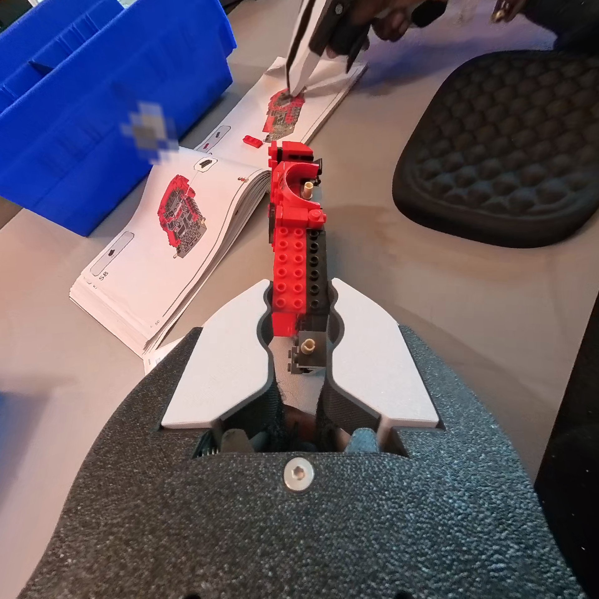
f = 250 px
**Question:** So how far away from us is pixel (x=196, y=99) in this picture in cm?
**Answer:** Somewhere near 29.6 centimetres.

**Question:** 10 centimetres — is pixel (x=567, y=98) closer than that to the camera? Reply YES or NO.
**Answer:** NO

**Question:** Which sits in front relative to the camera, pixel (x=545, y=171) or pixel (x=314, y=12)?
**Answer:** It's pixel (x=545, y=171).

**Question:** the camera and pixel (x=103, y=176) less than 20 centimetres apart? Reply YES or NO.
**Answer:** NO

